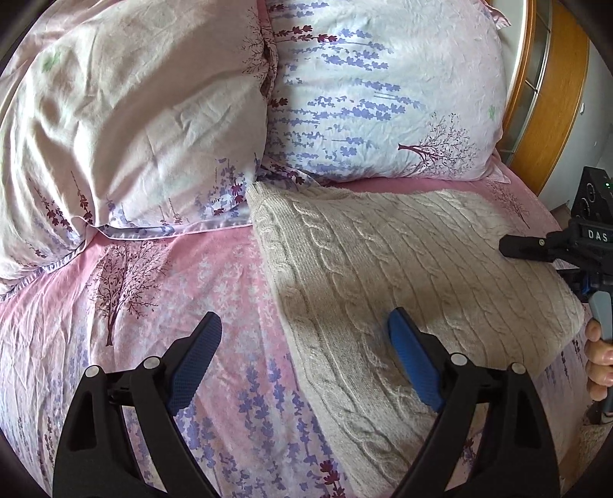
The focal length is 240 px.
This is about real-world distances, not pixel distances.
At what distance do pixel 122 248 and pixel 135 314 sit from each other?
8.5 centimetres

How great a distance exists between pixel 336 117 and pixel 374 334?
0.639 ft

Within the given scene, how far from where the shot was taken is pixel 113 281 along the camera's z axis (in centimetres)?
16.6

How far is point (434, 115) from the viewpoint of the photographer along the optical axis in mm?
204

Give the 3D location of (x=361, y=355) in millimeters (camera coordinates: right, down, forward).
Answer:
(27, 51, 104)

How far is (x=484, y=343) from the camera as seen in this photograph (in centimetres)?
10.6

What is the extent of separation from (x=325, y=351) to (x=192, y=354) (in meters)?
0.061

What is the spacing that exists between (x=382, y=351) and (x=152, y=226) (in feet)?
0.706

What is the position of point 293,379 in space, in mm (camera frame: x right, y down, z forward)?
(-7, 85, 137)

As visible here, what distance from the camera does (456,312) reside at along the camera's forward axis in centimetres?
12.1

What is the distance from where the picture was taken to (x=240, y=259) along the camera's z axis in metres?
0.194

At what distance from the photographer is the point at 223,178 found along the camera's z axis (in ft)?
0.616

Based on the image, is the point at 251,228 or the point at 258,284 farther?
the point at 251,228

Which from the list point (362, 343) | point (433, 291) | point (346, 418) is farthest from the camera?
point (433, 291)

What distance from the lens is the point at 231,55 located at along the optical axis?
14.0 cm

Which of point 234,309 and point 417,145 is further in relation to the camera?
point 417,145

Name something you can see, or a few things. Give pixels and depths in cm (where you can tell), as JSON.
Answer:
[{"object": "wooden headboard", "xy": [551, 95]}, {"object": "cream cable-knit sweater", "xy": [383, 268]}, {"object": "pink floral bed sheet", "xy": [153, 306], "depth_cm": 16.0}]

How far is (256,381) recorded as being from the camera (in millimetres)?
135
